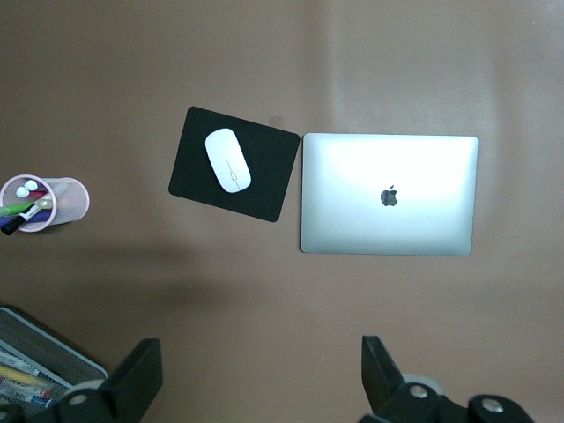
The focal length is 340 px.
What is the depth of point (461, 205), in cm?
59.5
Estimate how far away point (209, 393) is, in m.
0.653
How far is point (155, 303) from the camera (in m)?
0.640
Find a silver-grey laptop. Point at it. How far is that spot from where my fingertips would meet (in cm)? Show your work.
Where the fingertips would meet: pixel (263, 344), depth: about 16.4 cm
Silver-grey laptop: pixel (382, 194), depth: about 59.9 cm
Ahead = object depth - fingertip depth = 59.9 - 16.4 = 43.5 cm
Right of the fingertips: about 18.2 cm
Down from the fingertips: about -9.9 cm
Straight-line distance = sqrt(ahead^2 + right^2 + down^2) = sqrt(43.5^2 + 18.2^2 + (-9.9)^2) = 48.2 cm
